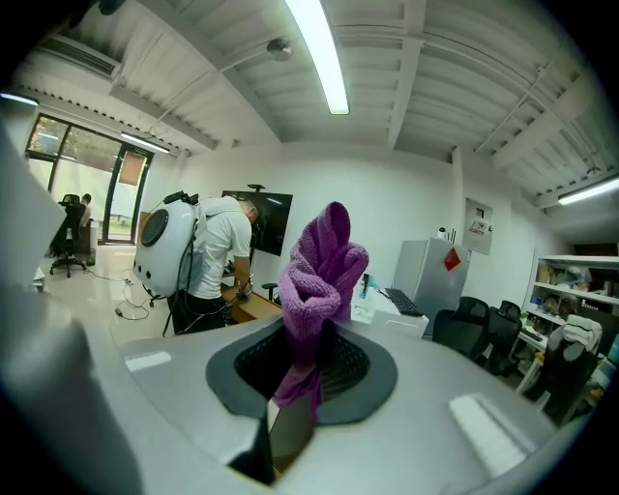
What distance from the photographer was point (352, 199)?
5.312ft

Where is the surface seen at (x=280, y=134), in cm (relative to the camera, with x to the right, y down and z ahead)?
(-42.8, -163.2, 186.5)

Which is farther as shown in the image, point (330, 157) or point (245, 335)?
point (330, 157)

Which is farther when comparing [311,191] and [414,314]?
[311,191]

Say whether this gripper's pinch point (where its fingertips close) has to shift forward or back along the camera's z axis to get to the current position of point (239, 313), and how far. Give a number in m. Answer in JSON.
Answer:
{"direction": "forward", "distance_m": 0.858}

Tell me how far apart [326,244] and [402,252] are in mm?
1598

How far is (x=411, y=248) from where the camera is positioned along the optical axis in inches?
47.52

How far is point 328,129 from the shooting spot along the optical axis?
1.629 m

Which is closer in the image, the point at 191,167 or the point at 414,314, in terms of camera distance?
the point at 414,314

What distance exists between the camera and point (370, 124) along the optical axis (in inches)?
53.69

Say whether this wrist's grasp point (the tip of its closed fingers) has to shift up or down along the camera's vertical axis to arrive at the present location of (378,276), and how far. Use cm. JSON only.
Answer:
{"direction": "down", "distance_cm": 31.7}

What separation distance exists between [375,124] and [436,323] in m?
2.021

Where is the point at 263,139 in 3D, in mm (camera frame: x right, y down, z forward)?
(-746, -1690, 2014)

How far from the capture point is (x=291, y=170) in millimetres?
1859

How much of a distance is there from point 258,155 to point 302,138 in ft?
2.433

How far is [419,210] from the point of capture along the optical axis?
138.9 centimetres

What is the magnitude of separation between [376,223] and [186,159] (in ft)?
14.780

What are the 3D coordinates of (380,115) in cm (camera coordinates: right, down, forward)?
(77.6, -140.2, 118.9)

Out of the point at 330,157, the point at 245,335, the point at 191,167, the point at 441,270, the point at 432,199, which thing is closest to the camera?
the point at 245,335

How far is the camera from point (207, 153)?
2503 mm

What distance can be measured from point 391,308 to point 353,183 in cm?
144.1

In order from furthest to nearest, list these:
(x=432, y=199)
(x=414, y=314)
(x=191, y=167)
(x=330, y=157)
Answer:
(x=191, y=167)
(x=330, y=157)
(x=432, y=199)
(x=414, y=314)

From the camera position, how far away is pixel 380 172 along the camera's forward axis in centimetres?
152.6

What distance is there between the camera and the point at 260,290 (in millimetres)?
1903

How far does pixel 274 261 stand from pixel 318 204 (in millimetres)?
926

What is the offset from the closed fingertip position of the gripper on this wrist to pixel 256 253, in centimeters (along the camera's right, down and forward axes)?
(-72.6, 8.8, 184.5)

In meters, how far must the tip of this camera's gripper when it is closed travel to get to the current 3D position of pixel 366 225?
1.615
